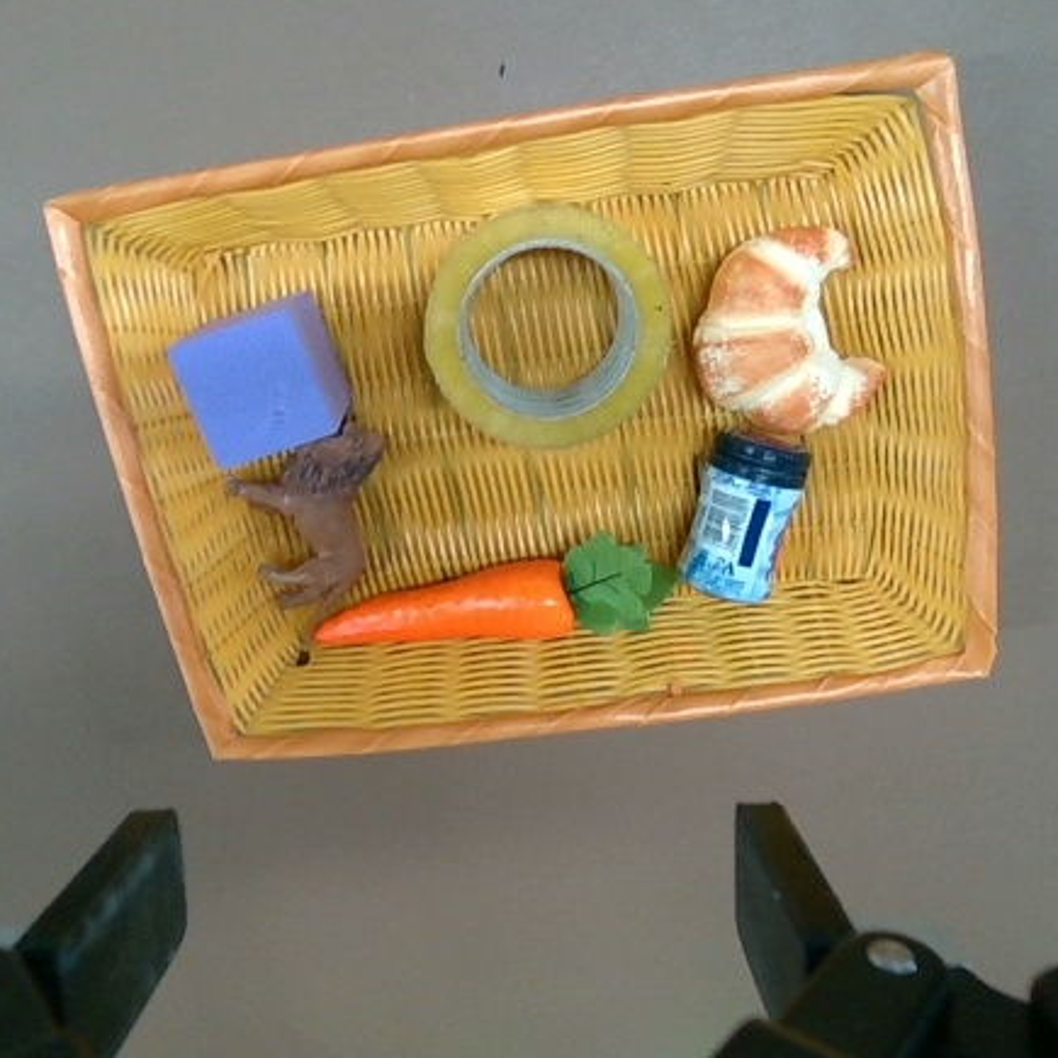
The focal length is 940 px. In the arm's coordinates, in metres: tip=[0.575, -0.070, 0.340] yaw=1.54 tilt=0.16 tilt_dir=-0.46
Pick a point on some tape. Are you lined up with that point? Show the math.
Tape: at (548, 419)
Where the gripper would land: (534, 446)
Gap right in the image ≈ 0.007 m
Gap up in the image ≈ 0.012 m
Image right, in the arm's axes = (cos(yaw), sin(yaw)) = (cos(1.54), sin(1.54)) = (0.031, 1.000)
Image up, in the arm's axes = (-sin(yaw), cos(yaw)) = (-1.000, 0.031)
Move = gap right × image right + gap up × image up = 0.007 × (0.031, 1.000) + 0.012 × (-1.000, 0.031) = (-0.012, 0.007) m
New position = tip + move = (0.575, -0.070) + (-0.012, 0.007) = (0.563, -0.063) m
Distance to move = √((-0.012)² + 0.007²) = 0.014 m
Lined up (within 0.02 m)? 0.014 < 0.02, so yes
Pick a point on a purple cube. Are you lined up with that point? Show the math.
Purple cube: at (261, 375)
Where the gripper would land: (534, 446)
Gap right in the image ≈ -0.120 m
Gap up in the image ≈ 0.036 m
Image right, in the arm's axes = (cos(yaw), sin(yaw)) = (cos(1.54), sin(1.54)) = (0.031, 1.000)
Image up, in the arm's axes = (-sin(yaw), cos(yaw)) = (-1.000, 0.031)
Move = gap right × image right + gap up × image up = -0.120 × (0.031, 1.000) + 0.036 × (-1.000, 0.031) = (-0.040, -0.119) m
New position = tip + move = (0.575, -0.070) + (-0.040, -0.119) = (0.535, -0.189) m
Distance to move = √((-0.040)² + (-0.119)²) = 0.126 m
Lined up (within 0.02 m)? 0.126 ≥ 0.02, so no
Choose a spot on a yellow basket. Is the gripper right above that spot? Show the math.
Yellow basket: at (884, 601)
Where the gripper would land: (534, 446)
Gap right in the image ≈ 0.179 m
Gap up in the image ≈ -0.091 m
Image right, in the arm's axes = (cos(yaw), sin(yaw)) = (cos(1.54), sin(1.54)) = (0.031, 1.000)
Image up, in the arm's axes = (-sin(yaw), cos(yaw)) = (-1.000, 0.031)
Move = gap right × image right + gap up × image up = 0.179 × (0.031, 1.000) + (-0.091) × (-1.000, 0.031) = (0.097, 0.176) m
New position = tip + move = (0.575, -0.070) + (0.097, 0.176) = (0.672, 0.106) m
Distance to move = √(0.097² + 0.176²) = 0.201 m
Lined up (within 0.02 m)? 0.201 ≥ 0.02, so no
